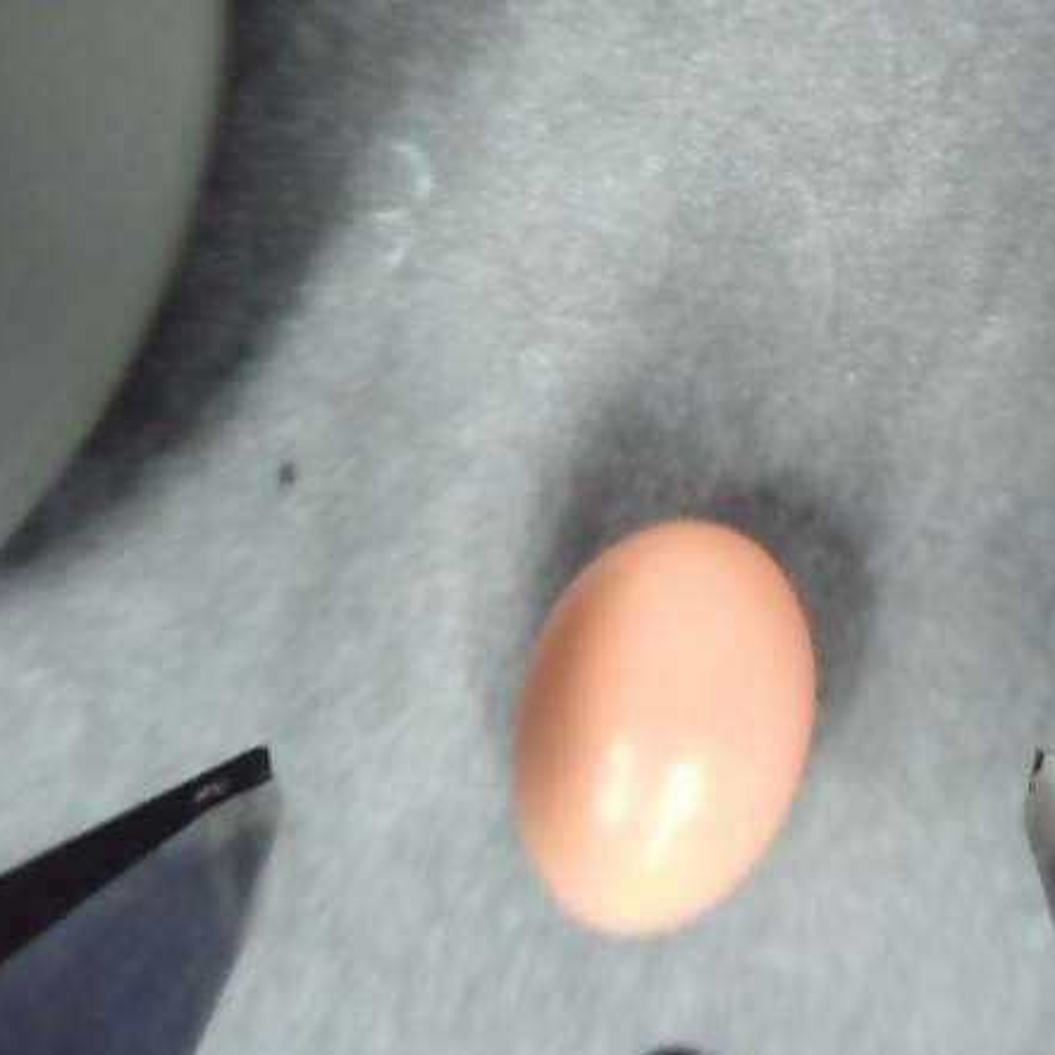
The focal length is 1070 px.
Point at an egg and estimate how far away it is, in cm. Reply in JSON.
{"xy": [664, 724], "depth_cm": 14.8}
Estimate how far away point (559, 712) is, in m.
0.153
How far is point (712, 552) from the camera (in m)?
0.154
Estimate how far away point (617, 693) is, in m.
0.150
